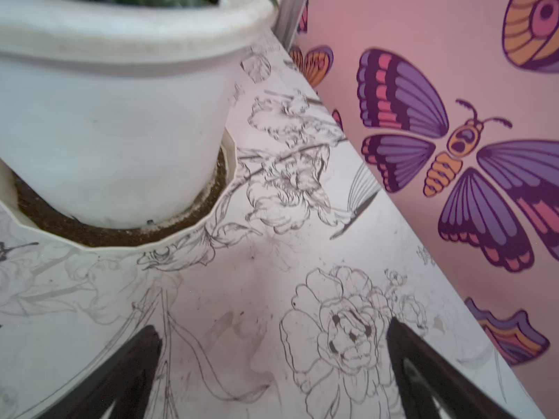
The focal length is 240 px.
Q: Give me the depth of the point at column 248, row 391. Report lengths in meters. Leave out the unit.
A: 0.149
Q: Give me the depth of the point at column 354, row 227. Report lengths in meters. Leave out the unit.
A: 0.239
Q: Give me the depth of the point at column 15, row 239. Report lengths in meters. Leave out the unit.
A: 0.145
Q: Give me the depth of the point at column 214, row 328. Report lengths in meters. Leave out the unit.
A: 0.159
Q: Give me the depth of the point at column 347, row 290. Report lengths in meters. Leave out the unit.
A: 0.203
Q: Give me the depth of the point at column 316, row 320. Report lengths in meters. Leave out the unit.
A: 0.183
